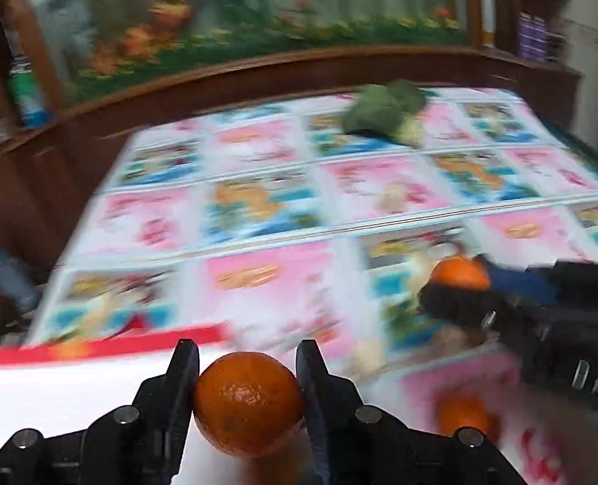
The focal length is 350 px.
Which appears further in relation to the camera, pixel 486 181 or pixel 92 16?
pixel 92 16

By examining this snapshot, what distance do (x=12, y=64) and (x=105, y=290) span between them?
134.0 centimetres

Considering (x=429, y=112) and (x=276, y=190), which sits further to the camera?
(x=429, y=112)

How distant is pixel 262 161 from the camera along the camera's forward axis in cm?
47.0

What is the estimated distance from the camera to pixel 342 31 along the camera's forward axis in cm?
118.8

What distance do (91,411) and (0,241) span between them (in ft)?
5.35

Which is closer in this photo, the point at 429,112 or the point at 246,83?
the point at 429,112

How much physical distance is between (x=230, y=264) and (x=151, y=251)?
0.304 ft

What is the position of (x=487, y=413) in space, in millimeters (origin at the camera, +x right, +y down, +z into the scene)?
(131, 110, 188)

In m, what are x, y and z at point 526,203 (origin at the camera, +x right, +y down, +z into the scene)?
(0.277, -0.049, 0.355)

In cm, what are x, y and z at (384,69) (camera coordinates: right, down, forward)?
(35.8, -67.8, 123.4)

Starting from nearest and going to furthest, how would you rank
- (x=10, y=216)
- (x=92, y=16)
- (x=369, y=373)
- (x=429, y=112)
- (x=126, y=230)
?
(x=369, y=373) < (x=126, y=230) < (x=429, y=112) < (x=92, y=16) < (x=10, y=216)

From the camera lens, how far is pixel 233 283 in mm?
299

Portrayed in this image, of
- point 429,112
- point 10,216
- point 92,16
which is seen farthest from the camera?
point 10,216

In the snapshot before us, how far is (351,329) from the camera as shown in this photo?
0.835ft

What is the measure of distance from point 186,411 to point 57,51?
1.53 m

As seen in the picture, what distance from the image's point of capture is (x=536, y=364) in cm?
7.8

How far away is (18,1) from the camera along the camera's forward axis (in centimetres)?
76.4

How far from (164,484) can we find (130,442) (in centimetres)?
1.3

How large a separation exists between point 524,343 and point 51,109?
1.55 meters

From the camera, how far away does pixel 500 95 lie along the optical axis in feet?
1.90

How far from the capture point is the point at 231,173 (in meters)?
0.45

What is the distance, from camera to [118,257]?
1.091 ft
